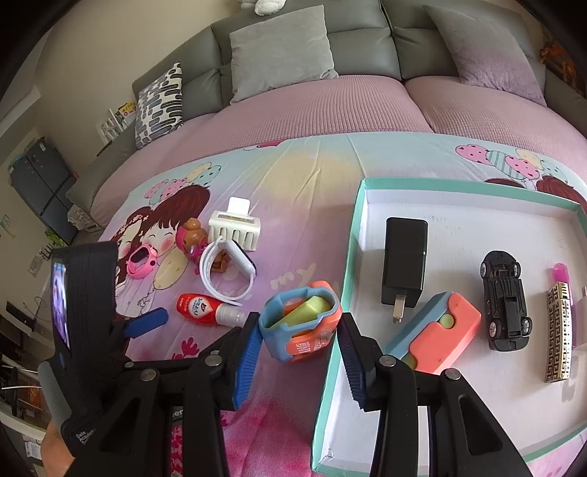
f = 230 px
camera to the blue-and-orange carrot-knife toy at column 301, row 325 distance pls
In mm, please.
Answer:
About 100 millimeters from the camera.
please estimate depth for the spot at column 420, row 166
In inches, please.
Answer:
8.8 inches.
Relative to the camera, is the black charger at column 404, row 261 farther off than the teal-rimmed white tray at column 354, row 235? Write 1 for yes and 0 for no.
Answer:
0
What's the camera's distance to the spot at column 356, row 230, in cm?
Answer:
It's roughly 17.6 centimeters from the lens.
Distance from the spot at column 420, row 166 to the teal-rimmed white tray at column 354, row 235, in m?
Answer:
Roughly 0.147 meters.
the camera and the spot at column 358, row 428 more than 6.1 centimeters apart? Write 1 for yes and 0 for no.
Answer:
1
